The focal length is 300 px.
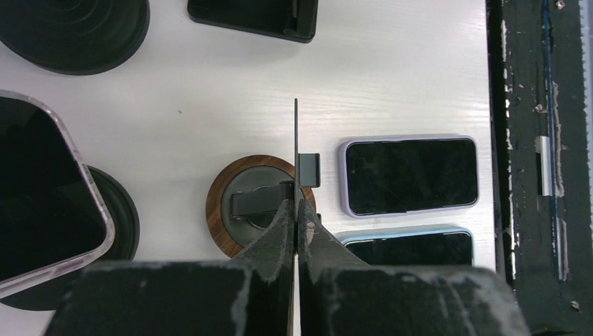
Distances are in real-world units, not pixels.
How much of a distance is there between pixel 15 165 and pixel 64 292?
0.549 ft

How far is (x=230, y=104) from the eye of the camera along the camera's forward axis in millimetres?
269

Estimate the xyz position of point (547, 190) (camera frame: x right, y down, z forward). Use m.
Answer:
(0.286, 0.024, 0.348)

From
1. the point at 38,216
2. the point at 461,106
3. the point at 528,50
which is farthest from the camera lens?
the point at 528,50

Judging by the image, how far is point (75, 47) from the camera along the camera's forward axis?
230 mm

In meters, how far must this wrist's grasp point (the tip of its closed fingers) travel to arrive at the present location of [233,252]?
0.108

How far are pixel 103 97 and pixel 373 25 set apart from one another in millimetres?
255

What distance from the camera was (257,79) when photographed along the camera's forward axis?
27.5cm

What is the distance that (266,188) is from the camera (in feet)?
0.669

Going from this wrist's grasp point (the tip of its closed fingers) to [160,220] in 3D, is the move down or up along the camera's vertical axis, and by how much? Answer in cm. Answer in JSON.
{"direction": "down", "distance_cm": 2.5}

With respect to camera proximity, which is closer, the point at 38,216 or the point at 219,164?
the point at 38,216

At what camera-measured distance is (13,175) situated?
10.5cm

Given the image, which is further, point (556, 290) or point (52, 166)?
point (556, 290)

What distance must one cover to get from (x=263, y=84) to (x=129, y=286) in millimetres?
259

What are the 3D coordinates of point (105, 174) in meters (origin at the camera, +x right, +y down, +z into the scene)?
(-0.158, 0.005, 0.241)

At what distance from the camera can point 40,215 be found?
0.348 ft

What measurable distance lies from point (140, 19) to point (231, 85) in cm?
8.7

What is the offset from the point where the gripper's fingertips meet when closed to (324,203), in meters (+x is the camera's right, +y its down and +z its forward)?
(0.024, 0.014, 0.136)

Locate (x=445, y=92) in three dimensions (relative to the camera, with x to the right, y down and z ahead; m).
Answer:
(0.153, -0.082, 0.319)

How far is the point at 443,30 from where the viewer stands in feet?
1.053

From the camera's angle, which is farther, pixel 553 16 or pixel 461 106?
pixel 553 16

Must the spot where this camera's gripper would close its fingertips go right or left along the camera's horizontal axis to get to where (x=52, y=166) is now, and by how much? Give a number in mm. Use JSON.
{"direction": "left", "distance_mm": 97}

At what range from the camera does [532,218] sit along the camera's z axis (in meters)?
0.342

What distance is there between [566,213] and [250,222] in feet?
1.203

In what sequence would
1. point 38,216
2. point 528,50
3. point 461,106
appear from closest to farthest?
1. point 38,216
2. point 461,106
3. point 528,50

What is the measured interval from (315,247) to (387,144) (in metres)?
0.223

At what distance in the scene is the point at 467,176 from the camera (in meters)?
0.311
